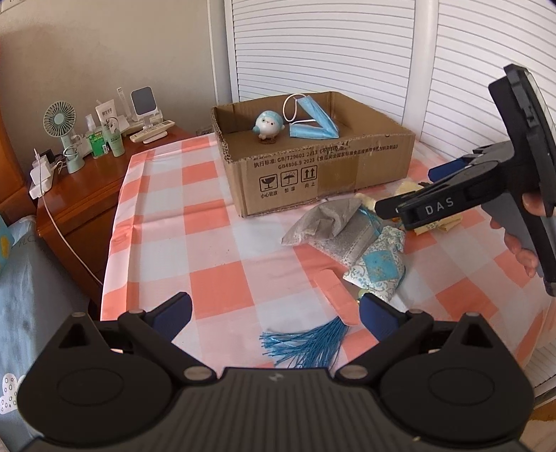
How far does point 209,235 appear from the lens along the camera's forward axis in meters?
0.298

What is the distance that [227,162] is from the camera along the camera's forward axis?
265 mm

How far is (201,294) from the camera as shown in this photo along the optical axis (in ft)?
0.787

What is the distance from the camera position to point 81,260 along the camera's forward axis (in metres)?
0.495

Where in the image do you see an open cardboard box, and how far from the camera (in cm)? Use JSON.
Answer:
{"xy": [314, 171], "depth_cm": 30.1}

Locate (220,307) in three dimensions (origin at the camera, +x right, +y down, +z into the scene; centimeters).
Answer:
(-5.2, 7.4, 23.0)

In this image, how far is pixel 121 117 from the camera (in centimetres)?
71.6

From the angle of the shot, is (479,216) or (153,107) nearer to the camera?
(479,216)

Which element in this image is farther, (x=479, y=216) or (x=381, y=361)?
(x=479, y=216)

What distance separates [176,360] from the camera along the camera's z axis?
2.44 inches

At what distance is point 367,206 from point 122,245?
29.6 centimetres

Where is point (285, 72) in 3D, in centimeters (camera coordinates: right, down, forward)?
(2.4, -49.7, 75.9)

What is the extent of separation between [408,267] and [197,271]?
8.62 inches

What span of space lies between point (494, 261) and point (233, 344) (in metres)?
0.310

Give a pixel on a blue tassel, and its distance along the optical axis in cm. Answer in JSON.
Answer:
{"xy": [307, 346], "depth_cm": 19.7}

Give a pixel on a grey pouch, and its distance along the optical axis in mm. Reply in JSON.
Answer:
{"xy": [329, 221], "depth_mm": 262}

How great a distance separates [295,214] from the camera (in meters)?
0.320

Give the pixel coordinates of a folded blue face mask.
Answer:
[314, 125]

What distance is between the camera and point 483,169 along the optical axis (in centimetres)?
14.1

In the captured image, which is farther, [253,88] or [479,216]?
[253,88]

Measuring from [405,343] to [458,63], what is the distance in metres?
0.550

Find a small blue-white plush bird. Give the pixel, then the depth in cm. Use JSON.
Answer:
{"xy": [269, 124], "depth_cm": 42.0}

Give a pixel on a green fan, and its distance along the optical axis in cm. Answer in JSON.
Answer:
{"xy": [60, 125], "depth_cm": 50.1}
